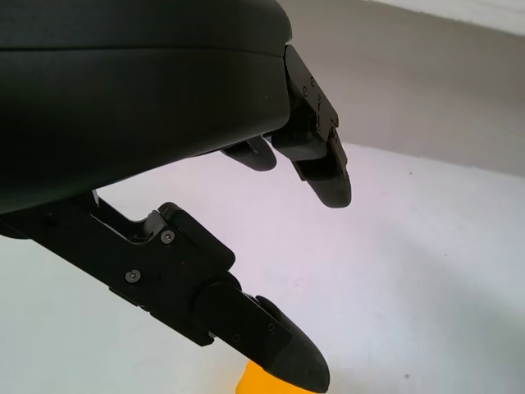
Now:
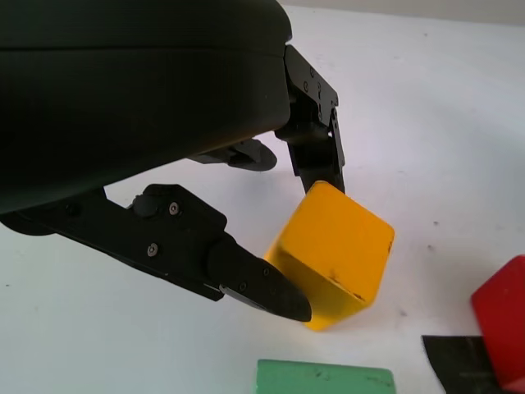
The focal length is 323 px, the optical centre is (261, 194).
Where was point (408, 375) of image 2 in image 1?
out of view
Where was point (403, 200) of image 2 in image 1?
[374, 338]
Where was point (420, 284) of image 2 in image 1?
out of view
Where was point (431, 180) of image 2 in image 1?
[400, 318]
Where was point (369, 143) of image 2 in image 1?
[348, 275]
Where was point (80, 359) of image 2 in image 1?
out of view
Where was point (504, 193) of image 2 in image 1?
[465, 335]
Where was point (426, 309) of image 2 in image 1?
out of view
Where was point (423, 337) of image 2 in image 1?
out of view
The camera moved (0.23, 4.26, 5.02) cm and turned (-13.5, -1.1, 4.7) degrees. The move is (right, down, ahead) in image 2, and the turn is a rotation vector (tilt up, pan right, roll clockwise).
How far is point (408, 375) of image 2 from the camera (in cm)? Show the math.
In image 1: out of view, so can't triangulate
Depth ≈ 15.8 cm
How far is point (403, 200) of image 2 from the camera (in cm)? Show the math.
In image 1: (374, 338)
Lens distortion: small
Corrected for the turn = (374, 338) rotated by (13.5, 1.1, -4.7) degrees = (381, 246)
Shift in y = 246 - 200 = 46 px
Pixels from centre = 246 - 194 = 52 px
Depth = (focal length * move down - pixels from centre * move ahead) / shift = (323 * 4.26 - 52 * 5.02) / 46 = (1375.98 - 261.04) / 46 = 1114.94 / 46 = 24.2 cm
